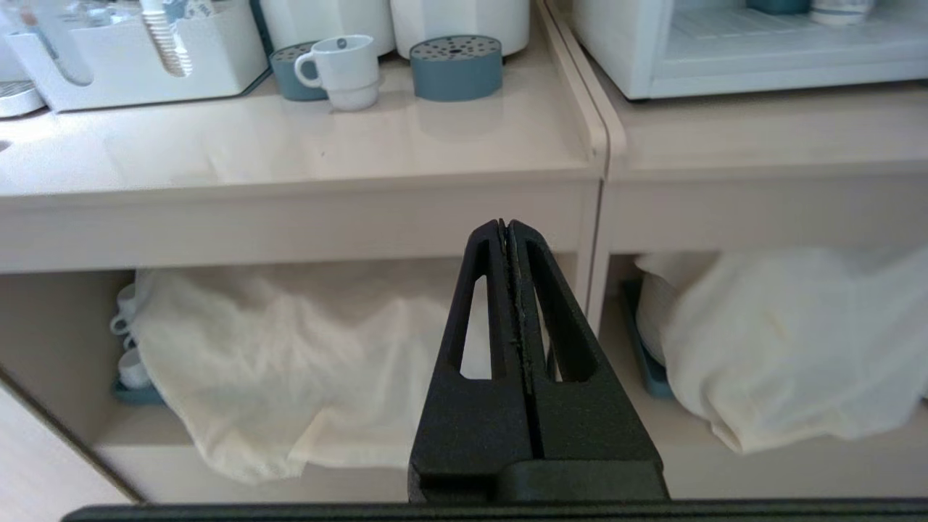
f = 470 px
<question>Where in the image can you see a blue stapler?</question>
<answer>No blue stapler in view, so I can't say.</answer>
<question>At which pixel can you see any cup, and how far away, in meters?</question>
<answer><344, 70>, 0.545 meters</answer>
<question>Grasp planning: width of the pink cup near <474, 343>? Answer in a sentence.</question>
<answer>I can't tell, because I don't see any pink cup.</answer>
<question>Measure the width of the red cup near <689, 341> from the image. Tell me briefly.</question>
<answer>I don't see a red cup.</answer>
